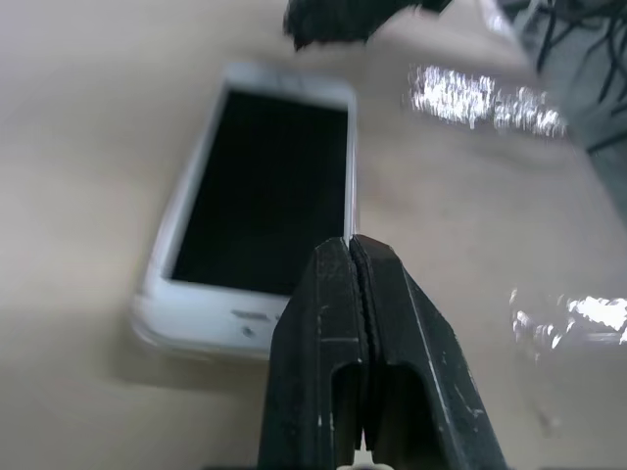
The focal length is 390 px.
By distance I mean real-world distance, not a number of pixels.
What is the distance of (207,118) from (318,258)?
87 millimetres

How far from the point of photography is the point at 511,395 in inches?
3.91

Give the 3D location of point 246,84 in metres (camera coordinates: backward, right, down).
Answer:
(-0.156, -0.027, -0.062)

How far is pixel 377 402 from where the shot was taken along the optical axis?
6.2 centimetres

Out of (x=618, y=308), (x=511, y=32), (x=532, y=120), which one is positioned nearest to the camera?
(x=618, y=308)

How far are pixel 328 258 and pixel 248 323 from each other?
0.03 metres

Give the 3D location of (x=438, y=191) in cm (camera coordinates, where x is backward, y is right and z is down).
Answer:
(-14.3, 4.6, -1.7)

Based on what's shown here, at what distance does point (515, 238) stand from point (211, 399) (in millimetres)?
111

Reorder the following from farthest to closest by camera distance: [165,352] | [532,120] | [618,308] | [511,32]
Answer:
[511,32], [532,120], [618,308], [165,352]

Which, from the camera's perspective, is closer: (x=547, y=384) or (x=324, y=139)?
(x=547, y=384)

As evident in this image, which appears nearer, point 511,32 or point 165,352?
point 165,352

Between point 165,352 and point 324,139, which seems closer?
point 165,352

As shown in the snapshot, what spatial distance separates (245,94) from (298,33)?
0.03 metres

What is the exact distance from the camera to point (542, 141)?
0.18 metres

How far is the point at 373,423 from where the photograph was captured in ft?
0.21

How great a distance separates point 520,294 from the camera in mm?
120

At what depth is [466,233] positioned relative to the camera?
13.2 centimetres

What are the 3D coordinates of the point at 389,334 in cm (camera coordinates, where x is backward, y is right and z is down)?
(-6.2, 1.2, 1.6)

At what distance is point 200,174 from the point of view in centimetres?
12.3

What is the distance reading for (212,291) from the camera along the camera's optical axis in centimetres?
9.9

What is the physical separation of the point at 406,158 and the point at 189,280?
0.313 ft

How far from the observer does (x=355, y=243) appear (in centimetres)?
8.8
